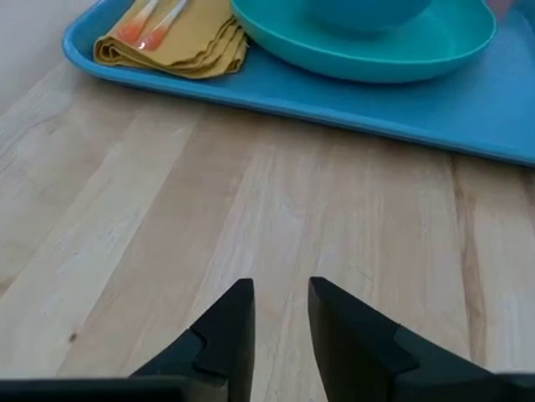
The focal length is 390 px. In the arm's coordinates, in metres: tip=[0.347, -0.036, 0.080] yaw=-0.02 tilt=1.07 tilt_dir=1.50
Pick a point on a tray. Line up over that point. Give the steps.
Tray: pixel (524, 109)
Where the gripper would land: (244, 395)
Gap right in the image ≈ 0.234 m
Gap up in the image ≈ 0.230 m
Image right, in the arm's axes = (cos(yaw), sin(yaw)) = (cos(-0.02), sin(-0.02)) = (1.000, -0.020)
Image up, in the arm's axes = (-sin(yaw), cos(yaw)) = (0.020, 1.000)
Move = gap right * image right + gap up * image up = 0.234 * (1.000, -0.020) + 0.230 * (0.020, 1.000) = (0.239, 0.225) m
Target = tip + move = (0.347, -0.036) + (0.239, 0.225) = (0.586, 0.189) m
Distance to move = sqrt(0.239^2 + 0.225^2) = 0.328 m
Already lined up (within 0.02 m)? 0.328 >= 0.02, so no
